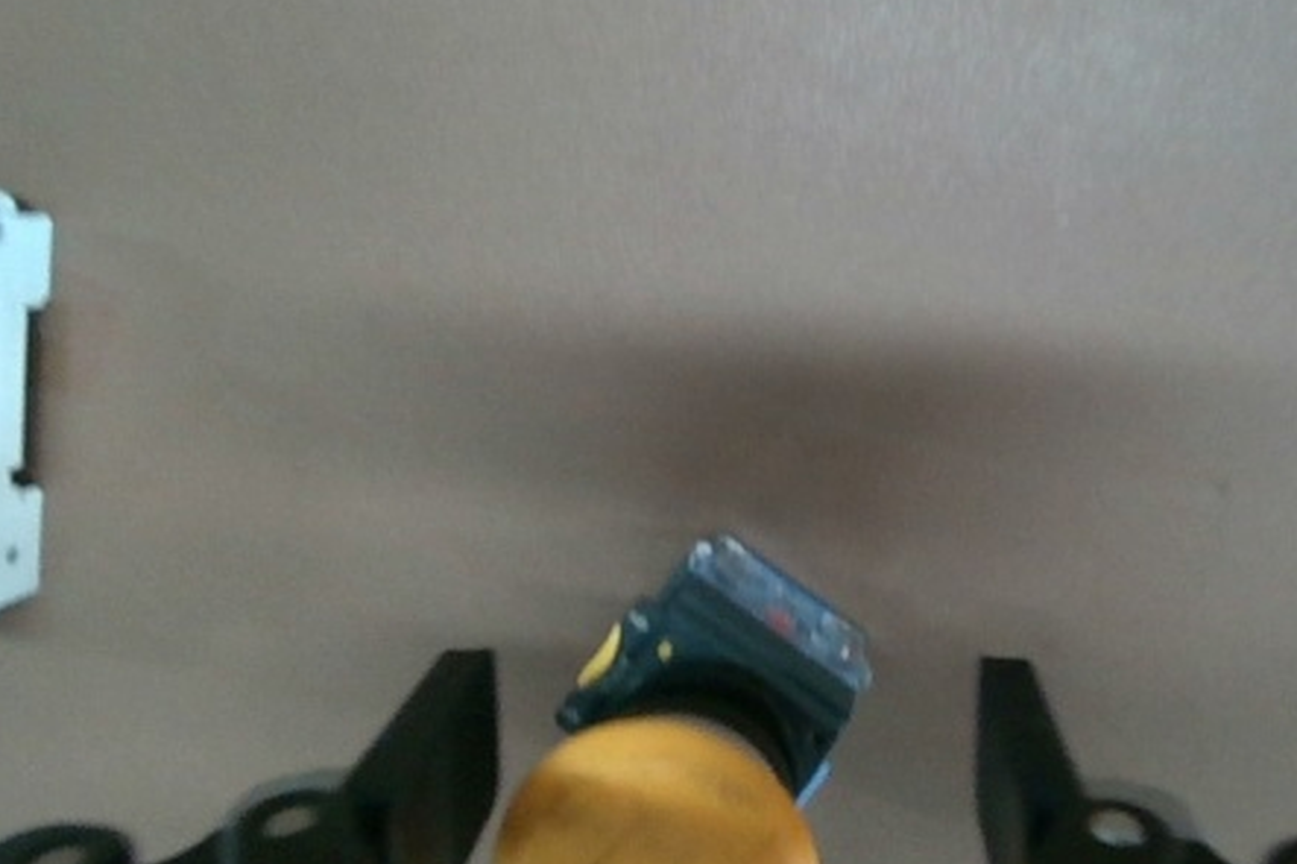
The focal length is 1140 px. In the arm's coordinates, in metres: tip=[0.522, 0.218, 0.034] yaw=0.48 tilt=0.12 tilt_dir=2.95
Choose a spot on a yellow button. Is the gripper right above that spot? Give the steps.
Yellow button: pixel (657, 856)
Where the gripper would land: (743, 709)
Gap right in the image ≈ -0.005 m
Gap up in the image ≈ -0.003 m
Image right, in the arm's axes = (cos(yaw), sin(yaw)) = (cos(0.48), sin(0.48)) = (0.887, 0.462)
Image up, in the arm's axes = (-sin(yaw), cos(yaw)) = (-0.462, 0.887)
Move = gap right * image right + gap up * image up = -0.005 * (0.887, 0.462) + (-0.003) * (-0.462, 0.887) = (-0.003, -0.005) m
Goal = tip + move = (0.522, 0.218) + (-0.003, -0.005) = (0.519, 0.213) m
Distance to move = sqrt((-0.003)^2 + (-0.005)^2) = 0.006 m
Lined up (within 0.02 m)? 0.006 < 0.02, so yes
